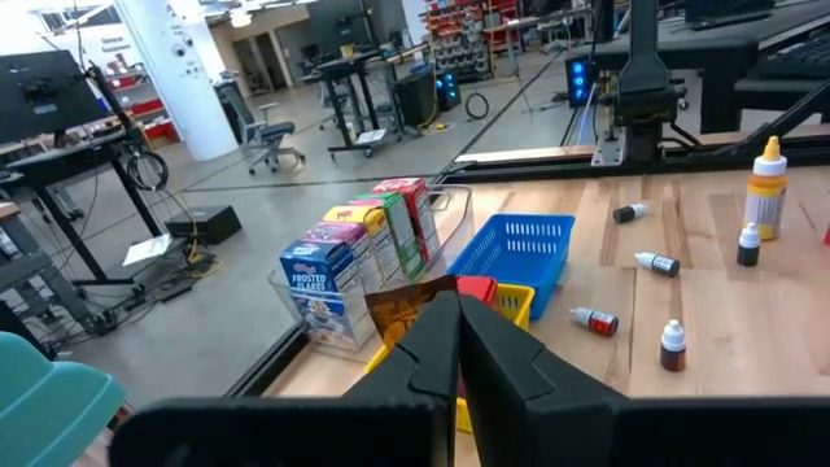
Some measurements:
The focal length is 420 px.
Nudging the yellow bottle @ (768, 179) so it sits nearer the image's vertical centre line means moving it which way, right or left?

left

Drag the small bottle @ (672, 341) horizontally toward the nearest side edge of the frame. Which of its sides is at the back, right or left?

left

Assuming grippers parked at each side edge of the image and the closer one picks things up, will the left gripper pick up the small bottle @ (672, 341)?

no

